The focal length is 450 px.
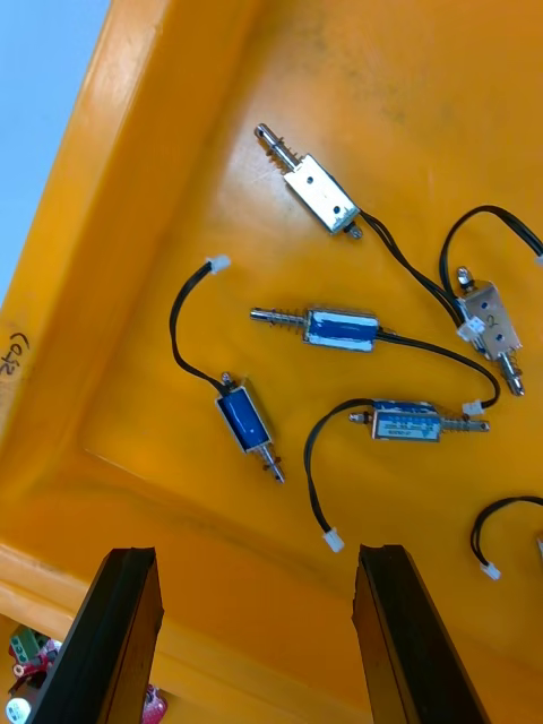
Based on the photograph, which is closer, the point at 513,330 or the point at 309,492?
the point at 513,330

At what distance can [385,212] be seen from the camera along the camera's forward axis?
0.185 meters

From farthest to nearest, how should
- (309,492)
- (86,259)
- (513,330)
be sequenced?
1. (309,492)
2. (513,330)
3. (86,259)

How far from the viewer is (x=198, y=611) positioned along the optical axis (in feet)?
0.570

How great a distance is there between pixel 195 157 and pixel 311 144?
49 millimetres

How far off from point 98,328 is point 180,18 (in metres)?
0.115

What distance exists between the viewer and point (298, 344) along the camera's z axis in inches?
7.93

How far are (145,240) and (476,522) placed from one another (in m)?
0.203

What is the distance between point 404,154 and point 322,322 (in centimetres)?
7.6

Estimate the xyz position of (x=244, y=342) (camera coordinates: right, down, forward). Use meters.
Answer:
(-0.007, -0.004, 0.203)

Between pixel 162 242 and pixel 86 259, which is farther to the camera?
pixel 162 242

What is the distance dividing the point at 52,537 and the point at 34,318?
87mm

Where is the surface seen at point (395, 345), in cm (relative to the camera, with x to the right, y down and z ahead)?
(6.0, -0.2, 19.8)

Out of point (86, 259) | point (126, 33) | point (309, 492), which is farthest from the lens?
point (309, 492)

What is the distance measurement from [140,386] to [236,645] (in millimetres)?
116

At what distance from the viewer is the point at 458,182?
0.180 m

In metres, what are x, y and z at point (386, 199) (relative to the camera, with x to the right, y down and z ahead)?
(0.052, -0.063, 0.184)

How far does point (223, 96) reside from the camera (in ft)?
0.587

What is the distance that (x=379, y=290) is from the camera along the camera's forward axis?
0.633 ft

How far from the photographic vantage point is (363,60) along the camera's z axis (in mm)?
173

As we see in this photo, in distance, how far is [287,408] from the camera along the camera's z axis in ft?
0.686

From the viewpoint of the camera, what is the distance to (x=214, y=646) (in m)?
0.166

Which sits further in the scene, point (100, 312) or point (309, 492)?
point (309, 492)
